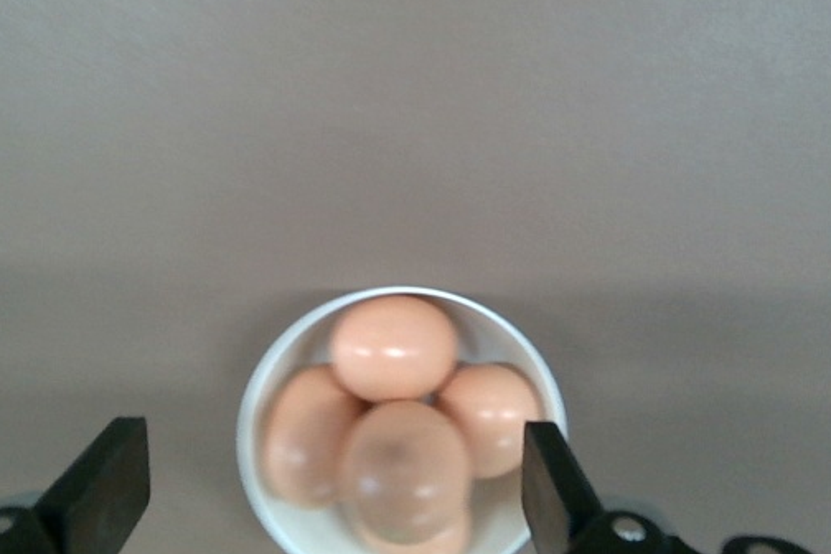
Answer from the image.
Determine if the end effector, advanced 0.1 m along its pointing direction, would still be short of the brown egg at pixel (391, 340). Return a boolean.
False
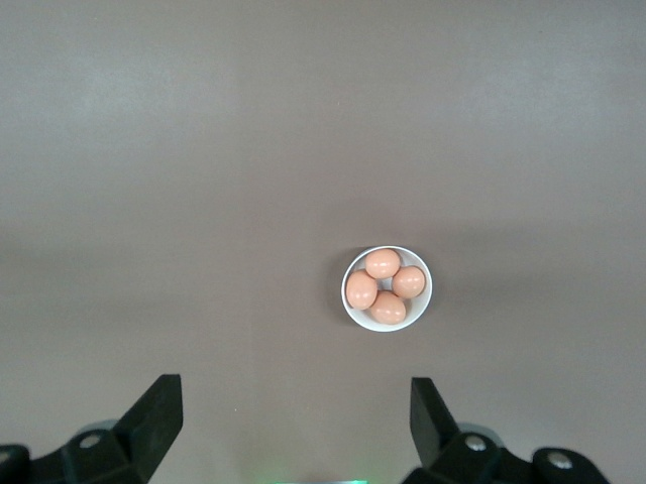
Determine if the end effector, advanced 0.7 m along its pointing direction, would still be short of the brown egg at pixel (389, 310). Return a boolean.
False
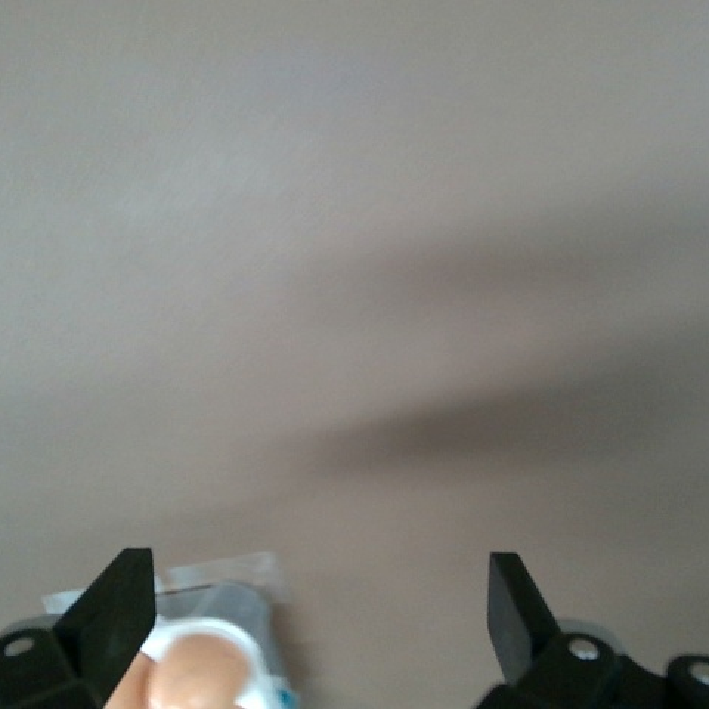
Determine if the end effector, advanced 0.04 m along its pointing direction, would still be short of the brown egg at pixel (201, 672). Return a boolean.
True
